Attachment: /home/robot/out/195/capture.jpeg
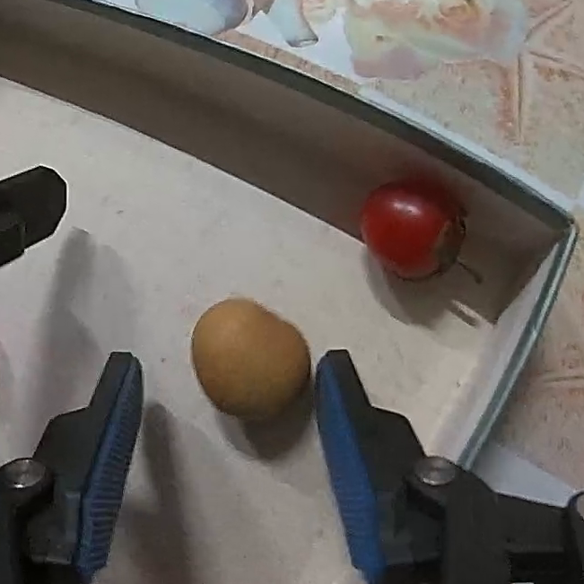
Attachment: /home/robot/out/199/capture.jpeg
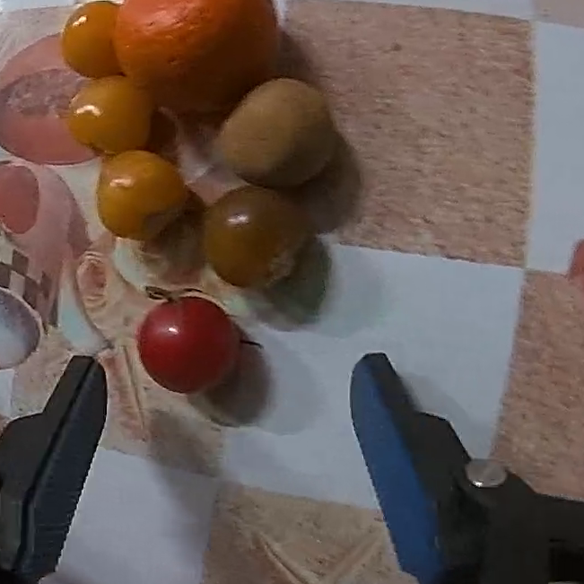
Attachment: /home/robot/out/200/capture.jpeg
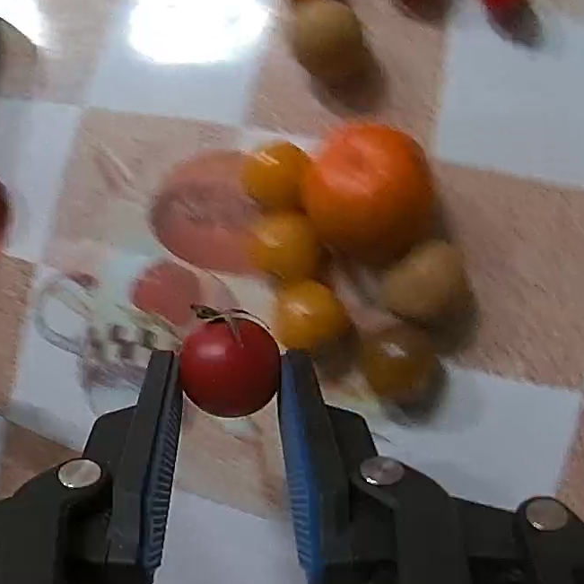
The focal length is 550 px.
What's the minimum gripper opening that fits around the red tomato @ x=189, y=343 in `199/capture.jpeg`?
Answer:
roughly 2.3 cm
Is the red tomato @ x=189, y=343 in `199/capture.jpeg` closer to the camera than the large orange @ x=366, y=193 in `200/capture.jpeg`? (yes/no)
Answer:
yes
